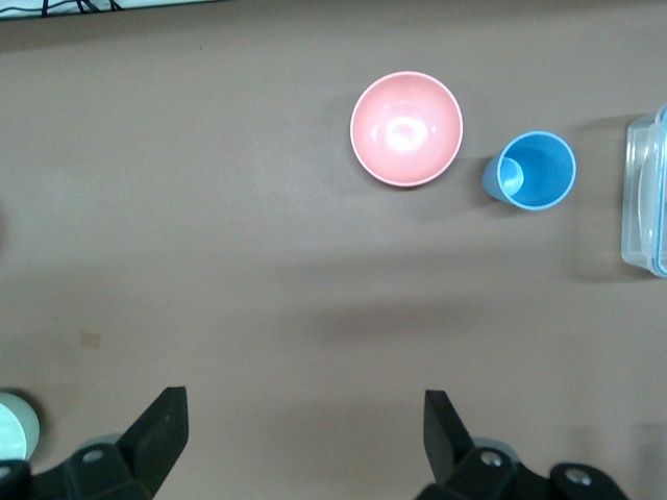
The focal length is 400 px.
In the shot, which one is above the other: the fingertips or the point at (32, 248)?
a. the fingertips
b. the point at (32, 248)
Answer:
b
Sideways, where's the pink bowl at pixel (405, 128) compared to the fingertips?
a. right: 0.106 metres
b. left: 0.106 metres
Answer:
a
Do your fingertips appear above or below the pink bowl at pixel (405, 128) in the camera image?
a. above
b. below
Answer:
b
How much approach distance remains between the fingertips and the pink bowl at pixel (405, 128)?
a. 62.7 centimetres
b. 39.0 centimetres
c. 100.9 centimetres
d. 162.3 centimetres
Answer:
b
